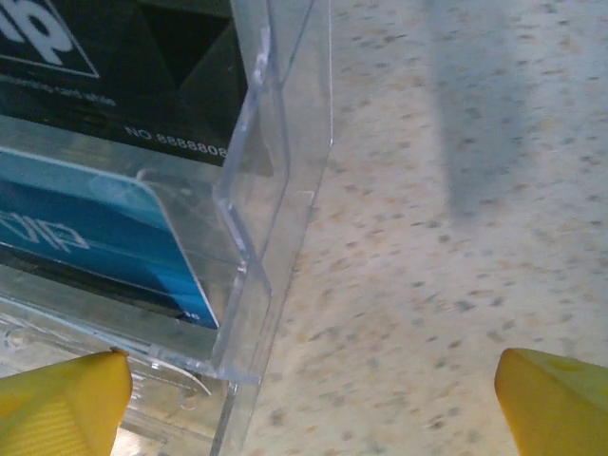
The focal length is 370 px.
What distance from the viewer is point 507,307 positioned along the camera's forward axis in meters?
0.110

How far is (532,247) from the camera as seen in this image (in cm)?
11.4

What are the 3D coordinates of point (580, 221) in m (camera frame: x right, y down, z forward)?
(0.086, -0.003, 0.115)

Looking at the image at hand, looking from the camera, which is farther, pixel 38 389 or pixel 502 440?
pixel 502 440

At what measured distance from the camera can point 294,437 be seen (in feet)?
0.350

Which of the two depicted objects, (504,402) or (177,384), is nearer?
(504,402)

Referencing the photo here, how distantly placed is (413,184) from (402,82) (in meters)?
0.039

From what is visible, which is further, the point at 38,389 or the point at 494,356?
the point at 494,356

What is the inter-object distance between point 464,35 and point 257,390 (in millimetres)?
141

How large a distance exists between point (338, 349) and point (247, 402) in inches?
1.23

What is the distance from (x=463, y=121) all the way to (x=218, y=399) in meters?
0.120

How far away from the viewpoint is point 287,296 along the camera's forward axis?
0.380ft

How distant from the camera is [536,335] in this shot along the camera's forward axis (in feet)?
0.353

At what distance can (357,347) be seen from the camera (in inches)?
4.38

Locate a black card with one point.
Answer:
(123, 76)

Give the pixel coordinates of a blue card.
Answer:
(85, 227)

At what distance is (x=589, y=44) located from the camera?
0.426 feet

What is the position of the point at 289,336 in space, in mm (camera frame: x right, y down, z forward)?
(-5, 32, 114)

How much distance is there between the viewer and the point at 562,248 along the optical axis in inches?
4.47
